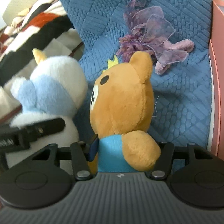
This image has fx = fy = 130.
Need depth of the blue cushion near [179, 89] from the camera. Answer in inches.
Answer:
7.4
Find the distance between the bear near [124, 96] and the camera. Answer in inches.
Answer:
4.4
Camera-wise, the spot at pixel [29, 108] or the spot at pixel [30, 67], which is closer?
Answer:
spot at pixel [29, 108]
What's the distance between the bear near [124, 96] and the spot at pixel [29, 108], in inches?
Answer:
5.2
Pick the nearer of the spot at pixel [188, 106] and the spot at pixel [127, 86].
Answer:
spot at pixel [127, 86]
